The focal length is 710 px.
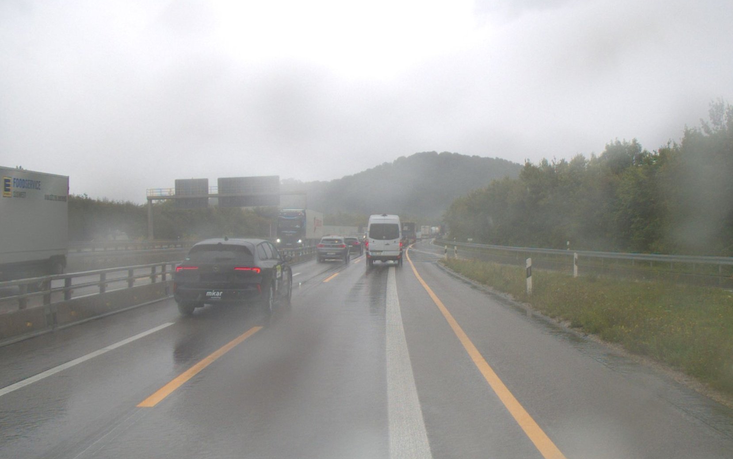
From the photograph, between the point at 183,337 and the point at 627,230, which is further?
the point at 627,230

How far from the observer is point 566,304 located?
14827 mm

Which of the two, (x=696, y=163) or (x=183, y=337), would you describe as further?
(x=696, y=163)

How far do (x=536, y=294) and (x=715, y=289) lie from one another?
4897mm

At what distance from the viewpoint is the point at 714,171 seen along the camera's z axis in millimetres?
36158

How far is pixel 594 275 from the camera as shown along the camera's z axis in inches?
978

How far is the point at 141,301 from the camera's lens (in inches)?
600

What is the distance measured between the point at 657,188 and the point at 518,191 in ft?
71.6

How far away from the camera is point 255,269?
1277 centimetres

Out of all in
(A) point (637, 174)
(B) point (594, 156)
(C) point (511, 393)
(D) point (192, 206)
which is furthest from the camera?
(B) point (594, 156)

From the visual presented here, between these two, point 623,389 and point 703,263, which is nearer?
point 623,389

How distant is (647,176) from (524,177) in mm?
26257

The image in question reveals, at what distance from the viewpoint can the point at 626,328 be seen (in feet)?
36.4

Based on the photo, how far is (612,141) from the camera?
221 ft

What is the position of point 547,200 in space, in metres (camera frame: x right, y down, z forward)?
(15.58, -2.38, 61.04)

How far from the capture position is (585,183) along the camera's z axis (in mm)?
53434

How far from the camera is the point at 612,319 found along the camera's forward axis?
1162cm

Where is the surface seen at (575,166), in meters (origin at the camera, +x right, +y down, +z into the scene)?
(18.11, -5.18, 61.09)

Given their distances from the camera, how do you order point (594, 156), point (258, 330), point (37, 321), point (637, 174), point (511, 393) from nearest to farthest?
point (511, 393) < point (37, 321) < point (258, 330) < point (637, 174) < point (594, 156)

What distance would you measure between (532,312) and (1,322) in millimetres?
12613

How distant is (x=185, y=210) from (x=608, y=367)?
25.1 ft

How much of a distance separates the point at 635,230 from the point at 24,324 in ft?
136

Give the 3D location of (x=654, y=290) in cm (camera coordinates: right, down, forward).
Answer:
(800, 160, 1947)
